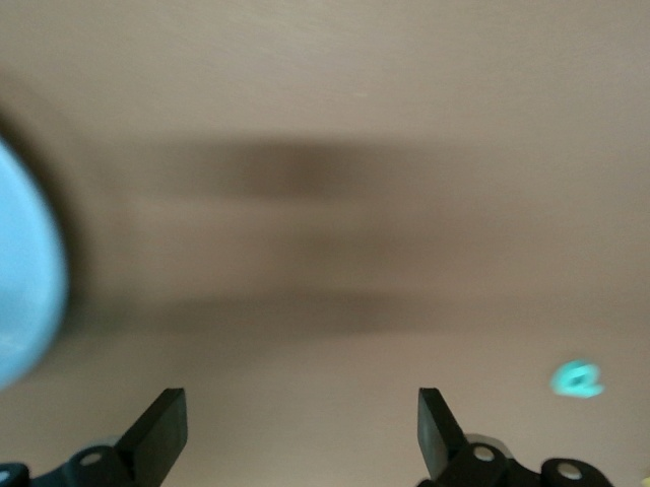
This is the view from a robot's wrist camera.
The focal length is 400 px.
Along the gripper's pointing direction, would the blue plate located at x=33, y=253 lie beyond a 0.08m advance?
nope
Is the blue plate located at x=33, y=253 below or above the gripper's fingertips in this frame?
The blue plate located at x=33, y=253 appears above the gripper's fingertips in the frame.
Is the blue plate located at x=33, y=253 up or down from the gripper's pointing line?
It's up in the gripper's frame.
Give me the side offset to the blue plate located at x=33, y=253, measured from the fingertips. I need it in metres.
Probably 0.140m to the left.
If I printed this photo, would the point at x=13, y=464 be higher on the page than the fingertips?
Nope.
